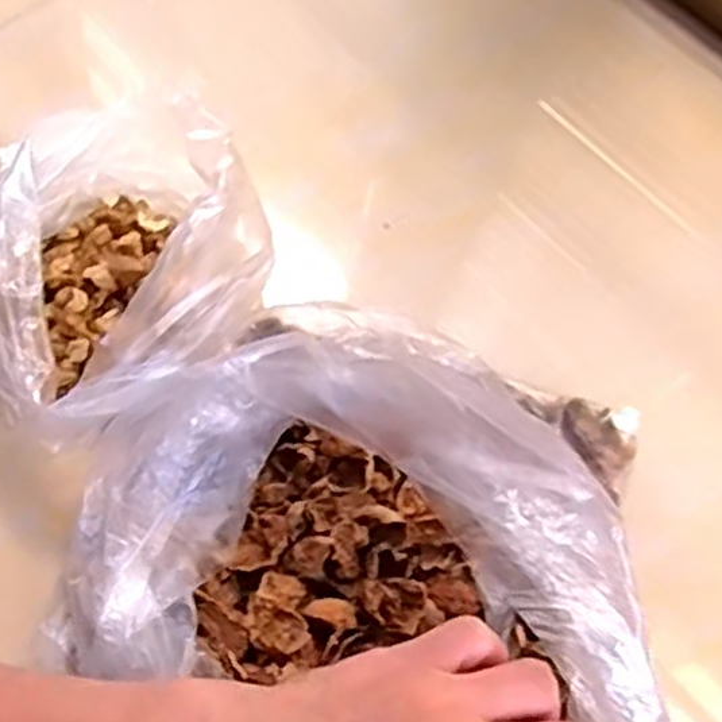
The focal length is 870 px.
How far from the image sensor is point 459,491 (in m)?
0.31

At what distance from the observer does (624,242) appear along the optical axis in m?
0.51

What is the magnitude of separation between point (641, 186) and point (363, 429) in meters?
0.27

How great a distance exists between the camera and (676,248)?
507mm

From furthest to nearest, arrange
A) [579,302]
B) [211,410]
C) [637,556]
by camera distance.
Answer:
[579,302], [637,556], [211,410]

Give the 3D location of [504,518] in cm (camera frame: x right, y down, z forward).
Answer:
(4.6, 5.4, 30.2)

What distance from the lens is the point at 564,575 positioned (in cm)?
29.6

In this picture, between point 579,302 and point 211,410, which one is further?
point 579,302

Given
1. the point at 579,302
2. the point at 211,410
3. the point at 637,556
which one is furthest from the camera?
the point at 579,302

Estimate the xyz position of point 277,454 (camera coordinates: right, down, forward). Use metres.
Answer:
(-0.039, 0.042, 0.388)

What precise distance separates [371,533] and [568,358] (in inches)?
6.00

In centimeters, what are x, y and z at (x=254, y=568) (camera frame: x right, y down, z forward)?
(-4.5, 8.7, 35.5)

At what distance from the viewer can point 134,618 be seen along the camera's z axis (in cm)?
30.7

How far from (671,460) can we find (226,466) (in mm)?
218

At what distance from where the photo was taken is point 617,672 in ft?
0.95

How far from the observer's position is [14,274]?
0.35m

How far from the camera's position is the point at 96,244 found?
0.42 m

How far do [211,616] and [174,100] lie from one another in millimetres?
237

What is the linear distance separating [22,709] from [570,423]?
10.47 inches

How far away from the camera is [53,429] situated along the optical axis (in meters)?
0.34

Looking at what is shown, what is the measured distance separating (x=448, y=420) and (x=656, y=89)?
0.31 meters

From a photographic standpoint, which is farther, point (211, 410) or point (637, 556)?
point (637, 556)
